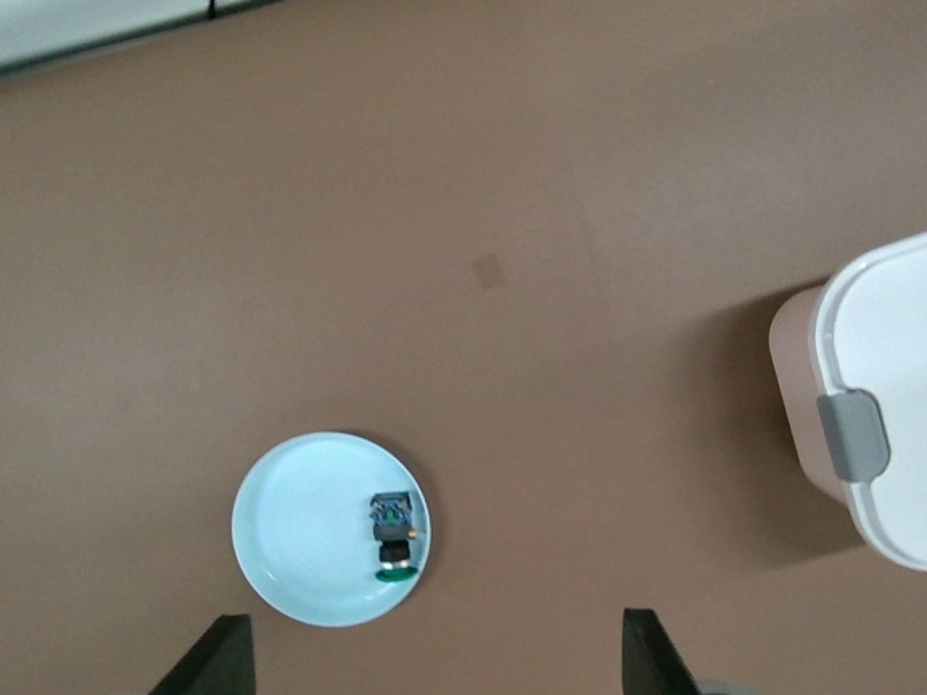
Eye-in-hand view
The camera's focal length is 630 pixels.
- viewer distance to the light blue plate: 597 millimeters.
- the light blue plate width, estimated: 185 millimeters.
